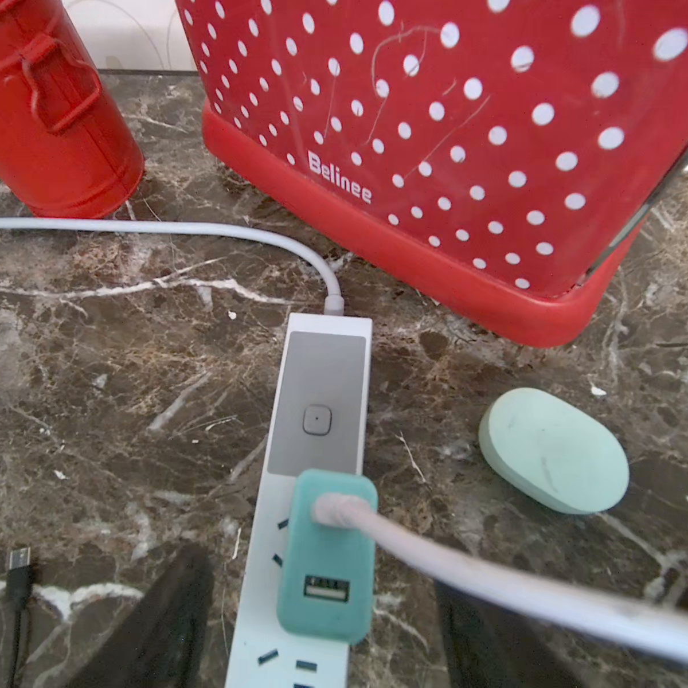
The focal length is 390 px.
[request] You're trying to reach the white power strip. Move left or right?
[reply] left
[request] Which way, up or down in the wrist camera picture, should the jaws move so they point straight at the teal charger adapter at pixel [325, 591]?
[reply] down
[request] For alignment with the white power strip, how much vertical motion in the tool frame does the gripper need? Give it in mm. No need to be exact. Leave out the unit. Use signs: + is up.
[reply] -70
